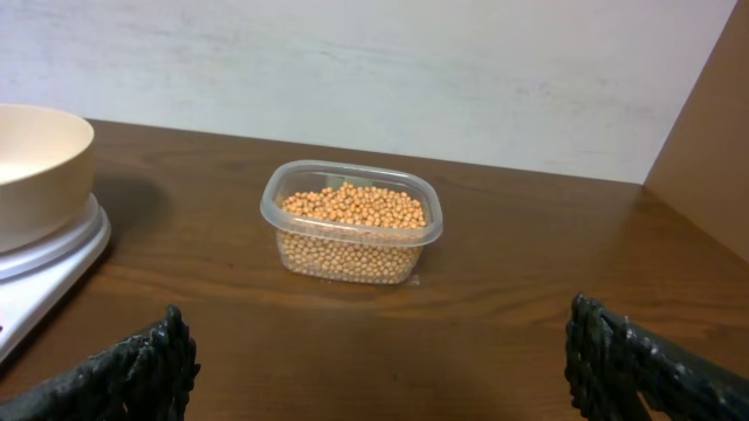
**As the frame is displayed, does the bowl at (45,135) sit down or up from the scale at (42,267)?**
up

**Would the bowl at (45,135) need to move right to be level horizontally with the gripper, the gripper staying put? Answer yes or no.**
Yes

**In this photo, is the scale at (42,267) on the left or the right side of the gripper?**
left

